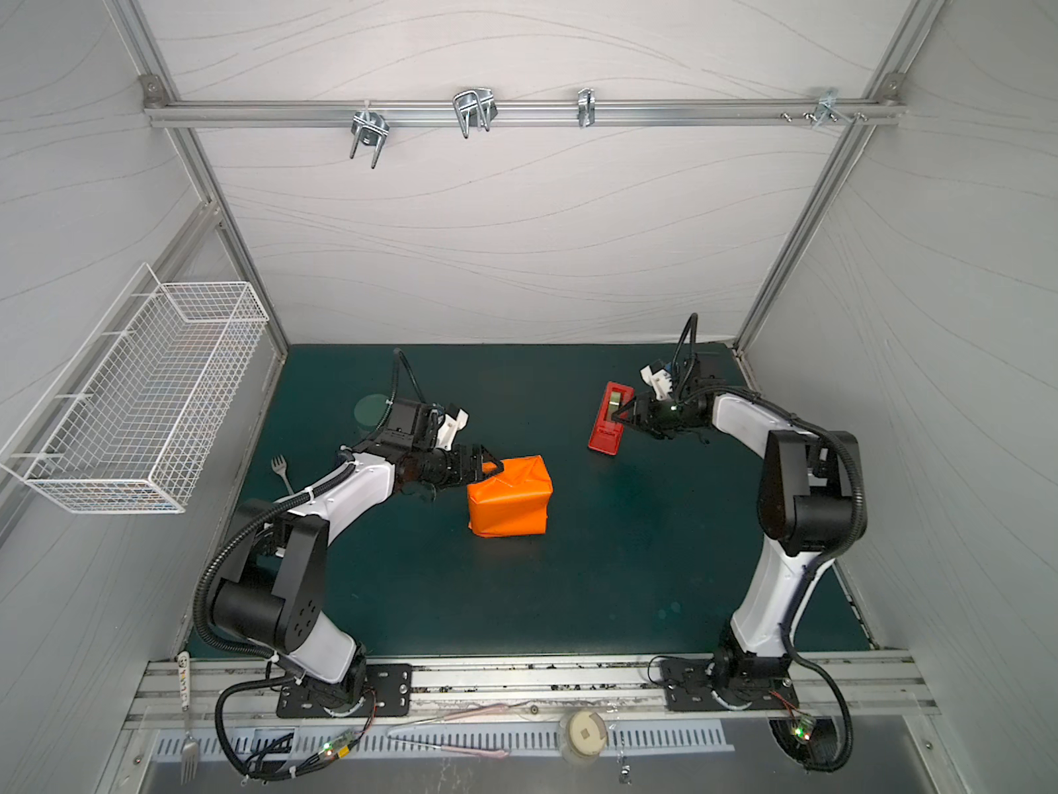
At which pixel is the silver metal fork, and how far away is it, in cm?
(279, 464), 99.9 cm
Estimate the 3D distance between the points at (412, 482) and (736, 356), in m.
0.957
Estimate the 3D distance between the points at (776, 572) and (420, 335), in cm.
93.6
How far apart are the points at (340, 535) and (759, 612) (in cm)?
53.9
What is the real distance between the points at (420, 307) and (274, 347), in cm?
39.9
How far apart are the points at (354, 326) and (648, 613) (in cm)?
91.9
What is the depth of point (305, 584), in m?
0.452
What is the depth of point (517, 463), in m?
0.860
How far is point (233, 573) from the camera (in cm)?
46.0
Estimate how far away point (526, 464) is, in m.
0.865
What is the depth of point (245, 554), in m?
0.463
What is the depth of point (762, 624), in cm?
62.2
